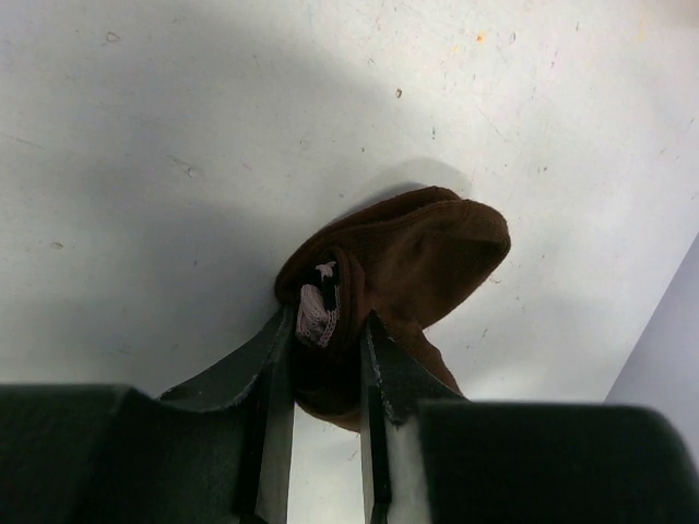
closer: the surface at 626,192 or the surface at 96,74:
the surface at 96,74
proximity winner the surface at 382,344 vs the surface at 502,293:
the surface at 382,344
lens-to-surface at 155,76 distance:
0.099 m
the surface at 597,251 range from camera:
0.337 m
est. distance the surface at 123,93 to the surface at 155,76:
0.008 m
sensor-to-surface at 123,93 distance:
0.096 m
